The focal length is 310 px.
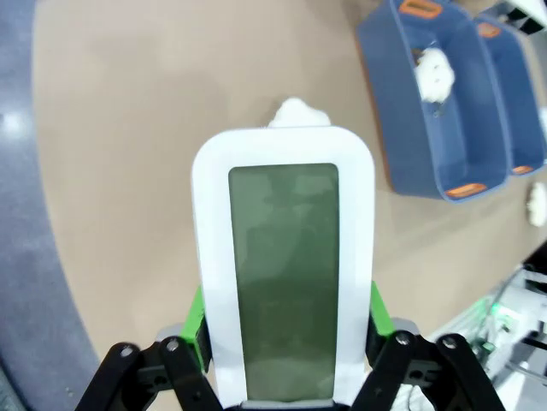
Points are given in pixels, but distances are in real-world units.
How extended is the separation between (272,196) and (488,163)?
46.6 cm

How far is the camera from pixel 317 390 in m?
0.12

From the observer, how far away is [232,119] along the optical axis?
13.07 inches

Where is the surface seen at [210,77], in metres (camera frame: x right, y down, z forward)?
(-0.069, -0.148, 0.321)

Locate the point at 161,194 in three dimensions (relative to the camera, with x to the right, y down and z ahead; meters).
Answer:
(-0.115, -0.016, 0.311)

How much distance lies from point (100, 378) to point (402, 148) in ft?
1.23

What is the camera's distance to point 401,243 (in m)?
0.42

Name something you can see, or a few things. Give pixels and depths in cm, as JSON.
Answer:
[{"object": "digital clock", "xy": [284, 282], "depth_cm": 11.2}]

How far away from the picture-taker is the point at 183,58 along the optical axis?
310mm

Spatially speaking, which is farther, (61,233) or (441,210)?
(441,210)

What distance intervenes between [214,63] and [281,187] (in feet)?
0.90

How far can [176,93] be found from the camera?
0.31m

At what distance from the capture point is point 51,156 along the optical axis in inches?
10.54

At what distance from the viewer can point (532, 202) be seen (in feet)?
1.79

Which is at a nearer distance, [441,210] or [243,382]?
[243,382]

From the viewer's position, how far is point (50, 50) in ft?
0.84

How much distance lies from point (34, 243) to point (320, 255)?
4.276ft

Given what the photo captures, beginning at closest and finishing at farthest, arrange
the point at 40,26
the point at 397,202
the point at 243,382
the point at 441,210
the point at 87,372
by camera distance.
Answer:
the point at 243,382 → the point at 40,26 → the point at 397,202 → the point at 441,210 → the point at 87,372
